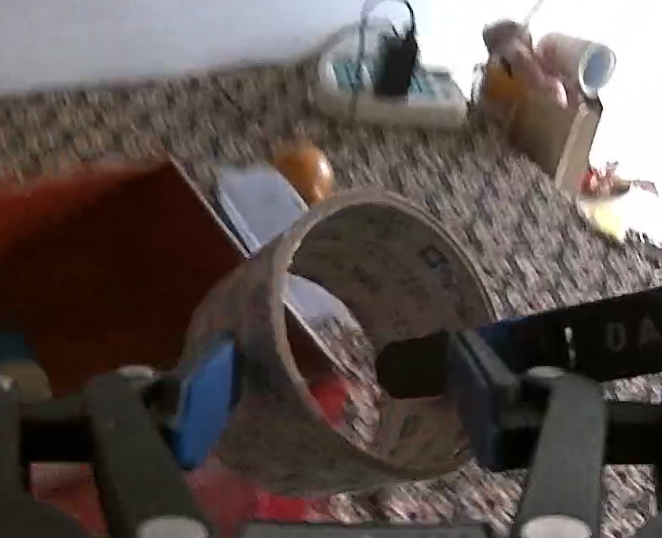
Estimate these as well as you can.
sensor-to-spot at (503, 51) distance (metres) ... 0.746
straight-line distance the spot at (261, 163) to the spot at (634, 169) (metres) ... 0.621
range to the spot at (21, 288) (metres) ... 0.376
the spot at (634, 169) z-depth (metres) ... 0.927
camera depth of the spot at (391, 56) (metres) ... 0.648
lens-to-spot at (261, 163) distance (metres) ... 0.615
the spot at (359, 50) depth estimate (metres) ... 0.822
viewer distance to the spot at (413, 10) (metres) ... 0.815
